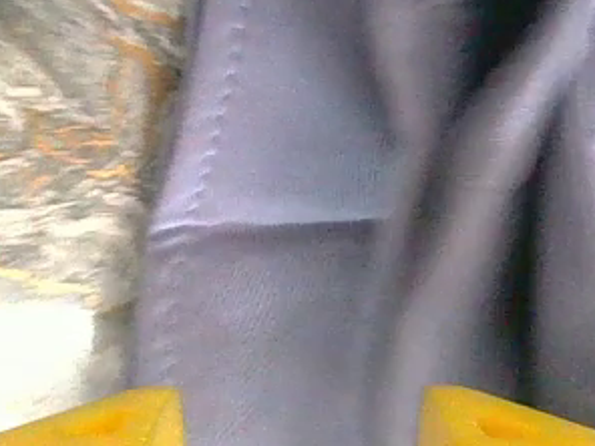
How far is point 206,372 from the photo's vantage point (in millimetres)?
159

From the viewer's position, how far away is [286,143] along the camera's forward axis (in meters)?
0.146

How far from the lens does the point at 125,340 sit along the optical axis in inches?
6.04

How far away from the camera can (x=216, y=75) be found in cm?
13.7

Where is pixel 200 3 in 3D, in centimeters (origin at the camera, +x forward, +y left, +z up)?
(13.0, 1.6, 3.7)

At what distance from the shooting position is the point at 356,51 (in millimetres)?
142

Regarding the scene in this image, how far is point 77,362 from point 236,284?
33mm

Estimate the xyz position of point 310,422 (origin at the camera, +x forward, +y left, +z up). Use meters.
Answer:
(0.170, -0.003, -0.041)

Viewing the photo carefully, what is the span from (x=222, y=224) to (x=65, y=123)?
0.114ft

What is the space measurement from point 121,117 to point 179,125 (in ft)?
0.034

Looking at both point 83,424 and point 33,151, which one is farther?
point 33,151

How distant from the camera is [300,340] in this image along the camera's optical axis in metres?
0.163

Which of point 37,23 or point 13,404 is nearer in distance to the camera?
point 37,23

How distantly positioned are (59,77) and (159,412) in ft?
0.216

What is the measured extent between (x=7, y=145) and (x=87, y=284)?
30mm

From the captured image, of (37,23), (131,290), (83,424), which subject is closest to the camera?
(83,424)

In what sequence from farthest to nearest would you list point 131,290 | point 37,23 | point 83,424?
point 131,290
point 37,23
point 83,424

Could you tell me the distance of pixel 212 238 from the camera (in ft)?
0.489

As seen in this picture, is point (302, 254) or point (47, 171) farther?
point (302, 254)

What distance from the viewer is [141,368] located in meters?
0.156

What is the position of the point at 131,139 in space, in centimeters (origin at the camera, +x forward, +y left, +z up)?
(13.6, 2.9, 1.5)

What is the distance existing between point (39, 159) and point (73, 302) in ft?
0.095

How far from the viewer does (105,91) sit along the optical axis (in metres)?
0.131
